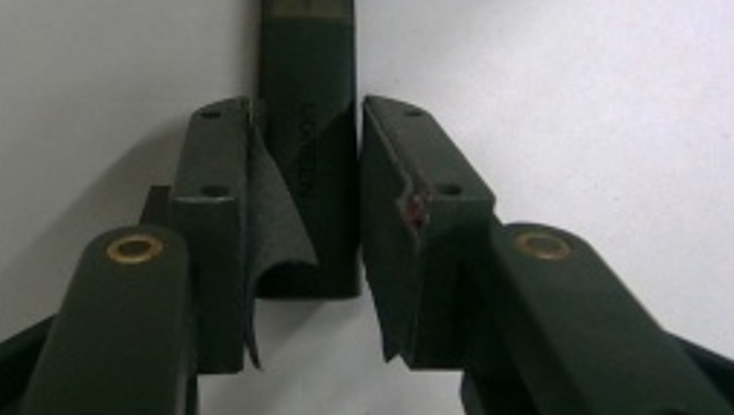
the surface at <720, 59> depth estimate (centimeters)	13
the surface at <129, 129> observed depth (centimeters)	10
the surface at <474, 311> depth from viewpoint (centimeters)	8
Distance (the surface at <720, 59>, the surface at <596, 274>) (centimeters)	7
